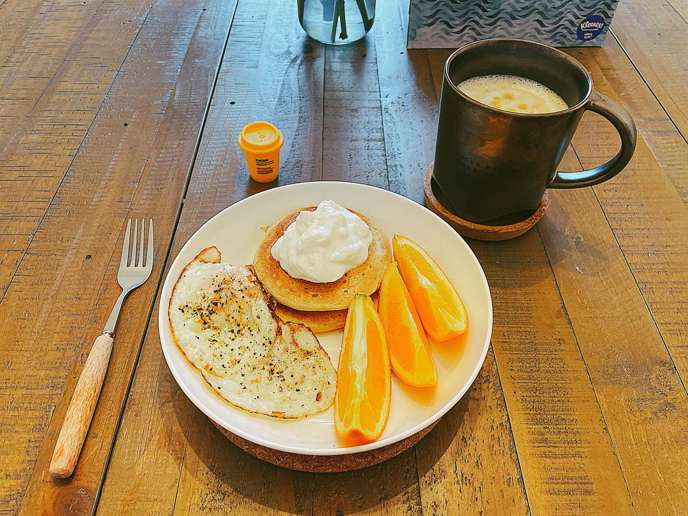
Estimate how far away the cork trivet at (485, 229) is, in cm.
37.6
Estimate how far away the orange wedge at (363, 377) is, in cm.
26.7
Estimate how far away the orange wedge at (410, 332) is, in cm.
28.8
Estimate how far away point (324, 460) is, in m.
0.262
